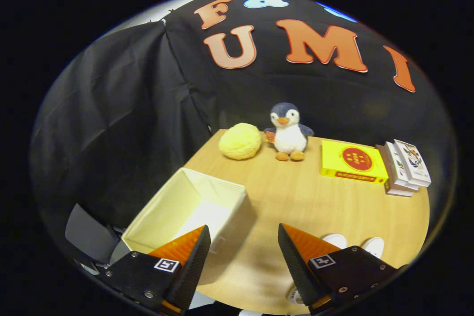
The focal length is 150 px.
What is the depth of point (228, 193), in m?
0.32
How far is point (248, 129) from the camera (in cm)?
54.8
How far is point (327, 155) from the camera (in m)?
0.45
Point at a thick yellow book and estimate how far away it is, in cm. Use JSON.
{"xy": [353, 162], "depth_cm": 39.8}
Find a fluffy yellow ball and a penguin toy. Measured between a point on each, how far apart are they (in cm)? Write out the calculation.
Fluffy yellow ball: pixel (239, 145), depth ≈ 51.7 cm
Penguin toy: pixel (291, 131), depth ≈ 47.0 cm
Difference across the image ≈ 18.5 cm
Depth difference = 51.7 - 47.0 = 4.7 cm
Distance = √(difference across the image² + depth difference²) = √(18.5² + 4.7²) = 19.1 cm
